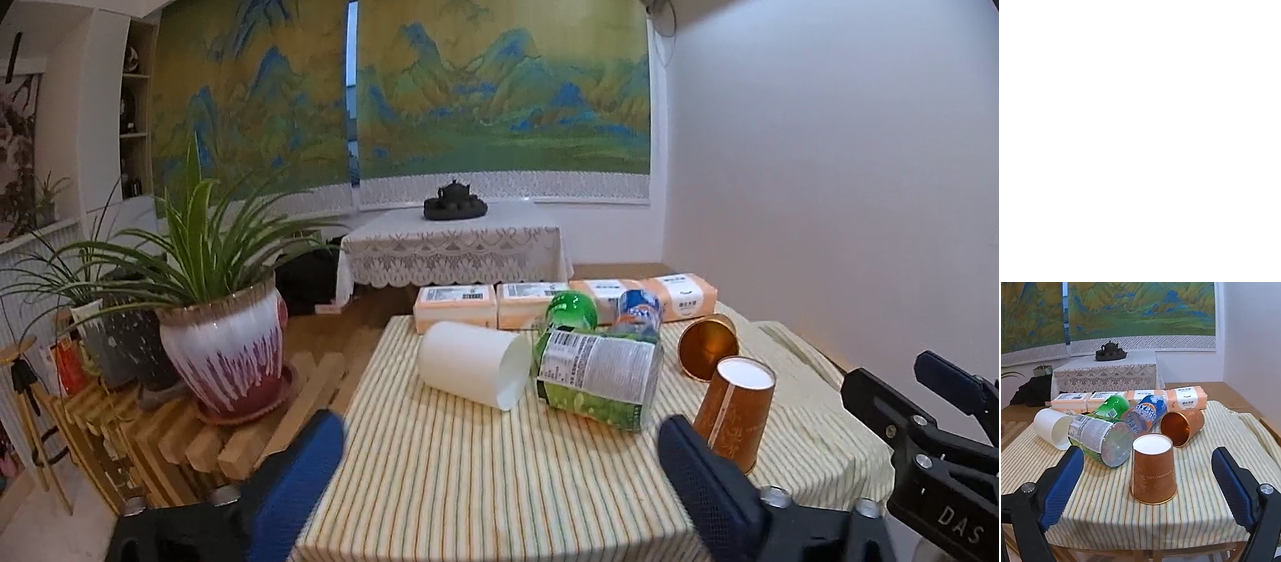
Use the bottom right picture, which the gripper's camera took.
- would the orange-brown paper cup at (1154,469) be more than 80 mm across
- no
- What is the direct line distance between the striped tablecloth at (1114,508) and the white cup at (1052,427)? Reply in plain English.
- That's roughly 200 mm.
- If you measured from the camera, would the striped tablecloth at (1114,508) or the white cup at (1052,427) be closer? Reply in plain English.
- The striped tablecloth sits closer.
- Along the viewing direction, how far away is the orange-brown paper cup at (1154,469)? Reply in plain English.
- 230 mm from the camera.
